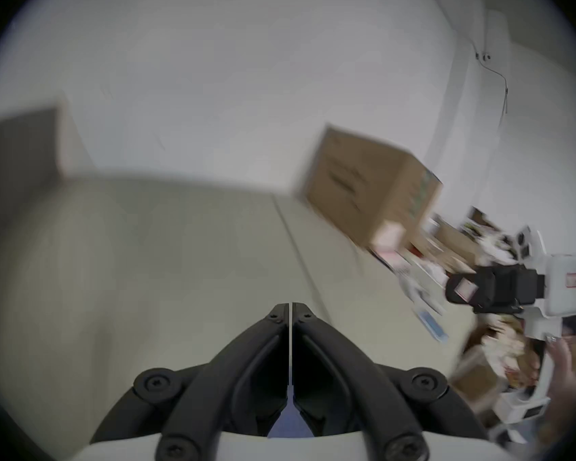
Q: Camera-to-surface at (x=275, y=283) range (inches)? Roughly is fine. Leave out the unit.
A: 21
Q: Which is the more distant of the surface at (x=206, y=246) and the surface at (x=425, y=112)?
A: surface at (x=425, y=112)
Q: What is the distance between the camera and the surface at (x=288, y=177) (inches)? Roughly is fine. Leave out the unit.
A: 46
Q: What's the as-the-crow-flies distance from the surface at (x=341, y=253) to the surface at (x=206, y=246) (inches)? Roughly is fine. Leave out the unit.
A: 23
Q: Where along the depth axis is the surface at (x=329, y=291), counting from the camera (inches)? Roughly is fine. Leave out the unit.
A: 23
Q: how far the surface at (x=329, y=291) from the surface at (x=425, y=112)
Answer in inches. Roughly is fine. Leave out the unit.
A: 75
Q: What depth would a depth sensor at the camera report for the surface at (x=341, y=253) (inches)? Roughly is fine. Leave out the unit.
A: 34
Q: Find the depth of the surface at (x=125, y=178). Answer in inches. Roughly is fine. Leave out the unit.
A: 29
